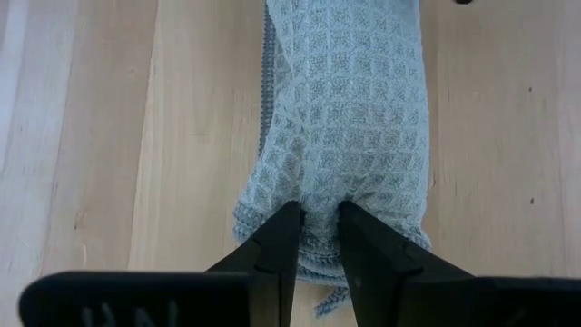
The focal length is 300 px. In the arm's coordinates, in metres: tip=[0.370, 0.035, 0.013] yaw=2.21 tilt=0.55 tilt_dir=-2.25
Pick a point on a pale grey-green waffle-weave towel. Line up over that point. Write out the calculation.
Pale grey-green waffle-weave towel: at (346, 133)
Spot straight below the gripper: (320, 217)
Error right in the picture ~ 0.010 m
Error up in the picture ~ 0.027 m
Picture right, in the arm's axes = (cos(yaw), sin(yaw)) = (cos(2.21), sin(2.21)) = (-0.597, 0.803)
Picture up, in the arm's axes = (-sin(yaw), cos(yaw)) = (-0.803, -0.597)
Move = error right * picture right + error up * picture up = 0.010 * (-0.597, 0.803) + 0.027 * (-0.803, -0.597) = (-0.028, -0.008) m
New position = tip + move = (0.370, 0.035) + (-0.028, -0.008) = (0.342, 0.027) m
Distance to move = sqrt((-0.028)**2 + (-0.008)**2) = 0.029 m
Already lined up (within 0.02 m)? 0.029 >= 0.02, so no
